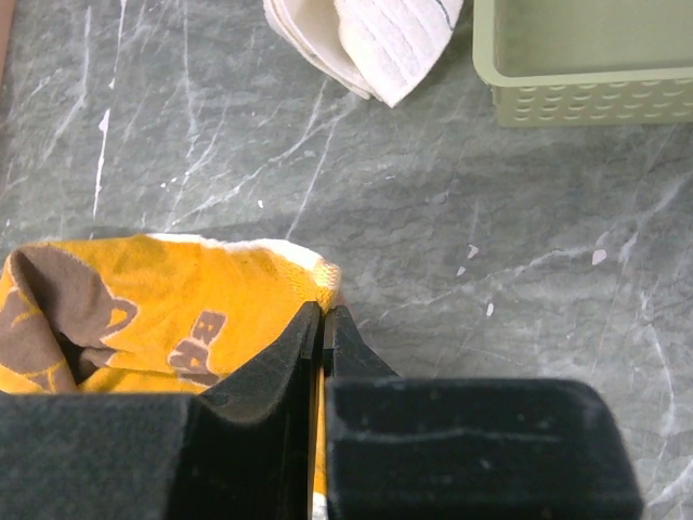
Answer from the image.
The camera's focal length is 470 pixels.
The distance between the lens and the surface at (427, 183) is 33.3 centimetres.
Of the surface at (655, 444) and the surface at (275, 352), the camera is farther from the surface at (655, 444).
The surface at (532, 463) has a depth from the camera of 3.1 centimetres.
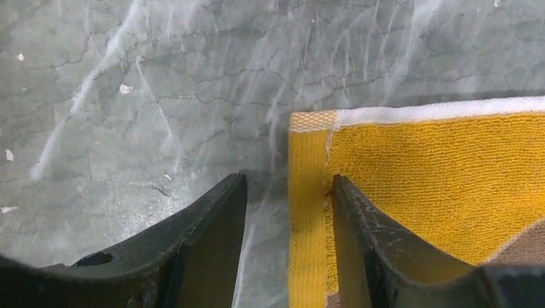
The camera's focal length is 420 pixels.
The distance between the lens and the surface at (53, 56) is 13.9 centimetres.
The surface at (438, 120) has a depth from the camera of 14.9 centimetres.
